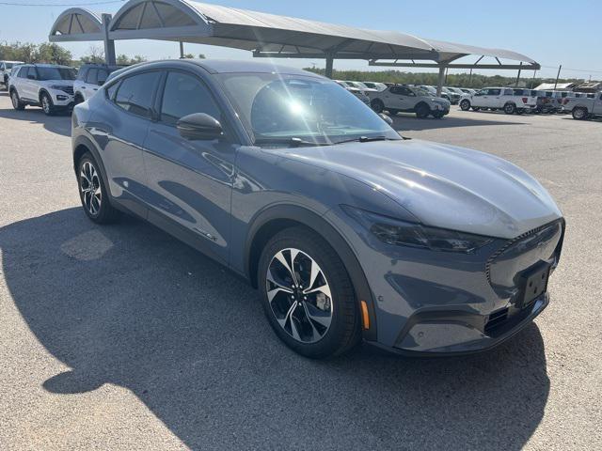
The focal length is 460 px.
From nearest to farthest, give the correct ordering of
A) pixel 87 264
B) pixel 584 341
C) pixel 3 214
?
1. pixel 584 341
2. pixel 87 264
3. pixel 3 214

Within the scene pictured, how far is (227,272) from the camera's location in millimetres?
3910

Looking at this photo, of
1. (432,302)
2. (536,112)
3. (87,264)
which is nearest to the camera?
(432,302)

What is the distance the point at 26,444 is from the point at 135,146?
2503 mm

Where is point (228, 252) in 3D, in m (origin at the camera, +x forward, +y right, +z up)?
(3.16, -0.50, -0.19)

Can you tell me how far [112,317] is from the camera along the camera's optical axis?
3.20m

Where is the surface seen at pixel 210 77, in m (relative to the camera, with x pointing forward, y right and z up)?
(3.37, -0.67, 1.09)

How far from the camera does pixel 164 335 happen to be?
3.00 metres

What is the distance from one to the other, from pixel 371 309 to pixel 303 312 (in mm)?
543

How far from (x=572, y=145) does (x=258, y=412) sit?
15591mm

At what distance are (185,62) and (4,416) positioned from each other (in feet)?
8.93

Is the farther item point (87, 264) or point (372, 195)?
point (87, 264)

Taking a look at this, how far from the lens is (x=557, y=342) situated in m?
3.07

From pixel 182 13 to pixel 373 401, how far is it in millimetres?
17830

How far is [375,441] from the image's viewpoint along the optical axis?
2.20 metres

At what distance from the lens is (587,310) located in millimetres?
3525

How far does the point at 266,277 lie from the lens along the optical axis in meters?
2.89

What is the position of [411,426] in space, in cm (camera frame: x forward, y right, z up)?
(230, 56, -101)

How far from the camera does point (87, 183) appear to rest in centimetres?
499

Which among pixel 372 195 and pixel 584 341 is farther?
pixel 584 341

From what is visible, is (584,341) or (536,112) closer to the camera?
(584,341)

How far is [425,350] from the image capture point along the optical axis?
2283 mm

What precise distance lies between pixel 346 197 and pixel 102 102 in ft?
11.0
